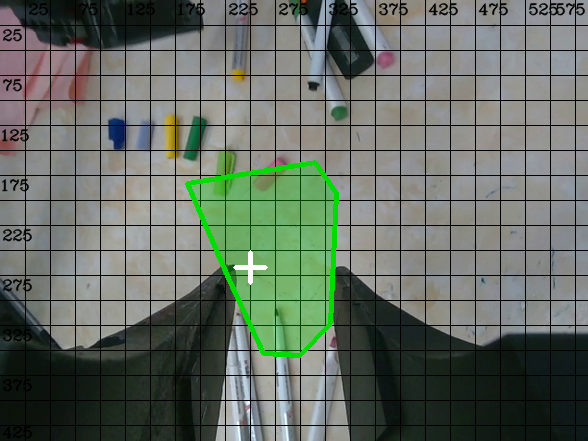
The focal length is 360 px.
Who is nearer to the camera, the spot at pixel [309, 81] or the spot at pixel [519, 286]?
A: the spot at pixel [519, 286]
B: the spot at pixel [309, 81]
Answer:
A: the spot at pixel [519, 286]
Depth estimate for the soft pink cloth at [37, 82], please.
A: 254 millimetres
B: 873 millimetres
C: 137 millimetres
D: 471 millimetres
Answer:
D: 471 millimetres
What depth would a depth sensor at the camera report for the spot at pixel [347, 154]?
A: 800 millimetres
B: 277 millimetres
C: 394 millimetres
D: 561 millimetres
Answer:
B: 277 millimetres
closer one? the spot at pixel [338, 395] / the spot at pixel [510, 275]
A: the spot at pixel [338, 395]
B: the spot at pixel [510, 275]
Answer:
B: the spot at pixel [510, 275]
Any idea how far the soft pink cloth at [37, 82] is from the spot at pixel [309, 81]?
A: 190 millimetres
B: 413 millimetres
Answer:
B: 413 millimetres
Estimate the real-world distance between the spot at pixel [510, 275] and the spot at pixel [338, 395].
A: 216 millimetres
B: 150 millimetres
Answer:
B: 150 millimetres
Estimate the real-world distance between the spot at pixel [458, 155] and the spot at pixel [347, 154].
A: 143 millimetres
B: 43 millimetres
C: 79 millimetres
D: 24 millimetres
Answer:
C: 79 millimetres
